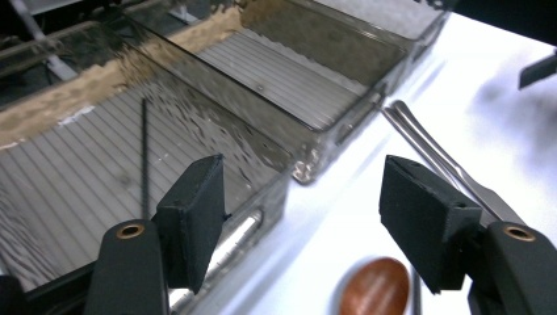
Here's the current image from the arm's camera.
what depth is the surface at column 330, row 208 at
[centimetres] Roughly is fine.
26 cm
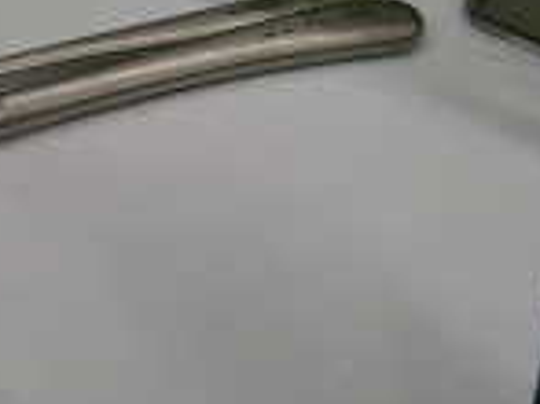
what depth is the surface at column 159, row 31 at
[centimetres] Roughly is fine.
21 cm
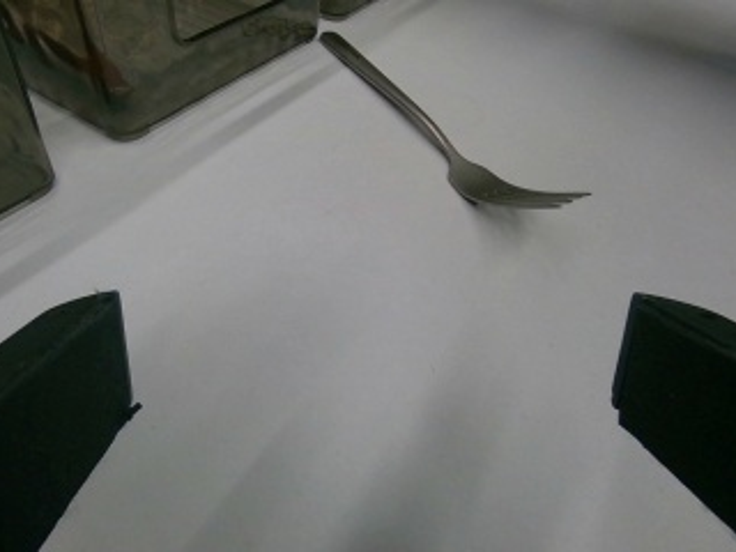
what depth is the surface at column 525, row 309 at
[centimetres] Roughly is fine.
19 cm
